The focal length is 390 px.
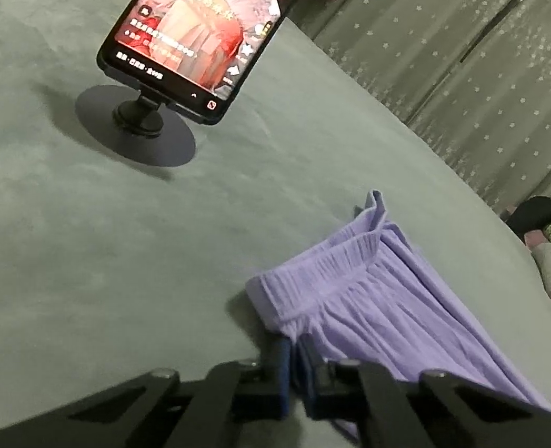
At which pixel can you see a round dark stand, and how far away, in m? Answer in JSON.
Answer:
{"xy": [137, 122], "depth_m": 0.228}

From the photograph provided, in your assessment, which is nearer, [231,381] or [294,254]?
[231,381]

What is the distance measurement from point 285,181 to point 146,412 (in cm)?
23.8

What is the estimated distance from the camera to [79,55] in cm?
24.4

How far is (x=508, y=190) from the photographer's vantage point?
228.3cm

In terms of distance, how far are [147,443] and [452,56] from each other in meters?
2.739

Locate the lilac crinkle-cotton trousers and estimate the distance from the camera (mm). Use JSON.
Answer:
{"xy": [373, 301], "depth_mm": 222}

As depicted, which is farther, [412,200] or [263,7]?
[412,200]

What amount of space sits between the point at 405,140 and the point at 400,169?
437mm

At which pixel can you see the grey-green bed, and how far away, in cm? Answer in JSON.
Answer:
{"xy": [0, 233], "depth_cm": 11.2}

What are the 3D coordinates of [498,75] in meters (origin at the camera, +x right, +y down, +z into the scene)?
(1.454, -1.017, 2.133)

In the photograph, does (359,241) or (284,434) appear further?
(359,241)

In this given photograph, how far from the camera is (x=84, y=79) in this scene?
0.740 feet

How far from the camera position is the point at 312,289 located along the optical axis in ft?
0.638

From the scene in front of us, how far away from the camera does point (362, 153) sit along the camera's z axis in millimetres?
541

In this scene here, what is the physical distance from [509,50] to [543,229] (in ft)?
4.080

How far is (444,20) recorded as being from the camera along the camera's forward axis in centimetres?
218.3

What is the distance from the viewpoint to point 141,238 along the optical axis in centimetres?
15.8

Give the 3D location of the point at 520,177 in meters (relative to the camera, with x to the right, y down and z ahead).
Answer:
(1.637, -0.338, 2.232)

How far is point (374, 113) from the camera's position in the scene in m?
1.036
